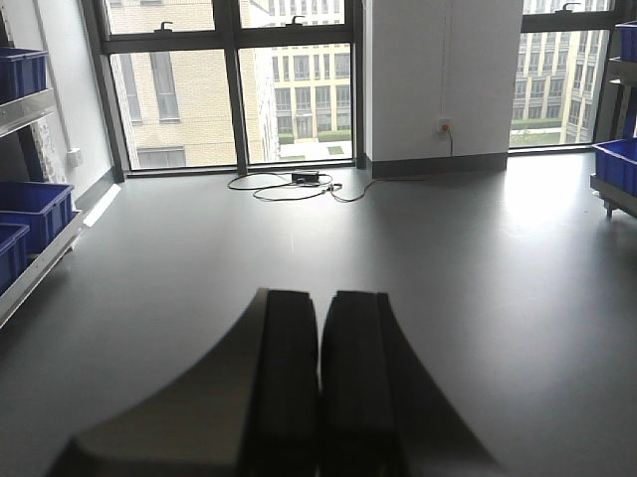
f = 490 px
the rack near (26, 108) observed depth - 1.9 m
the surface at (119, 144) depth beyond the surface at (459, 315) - 1.5 m
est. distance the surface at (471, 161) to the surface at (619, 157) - 1.0 m
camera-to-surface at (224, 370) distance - 0.1 m
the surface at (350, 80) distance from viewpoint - 3.2 m
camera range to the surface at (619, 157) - 2.1 m
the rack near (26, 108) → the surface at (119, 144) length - 1.3 m
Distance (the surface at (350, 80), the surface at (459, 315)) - 1.9 m
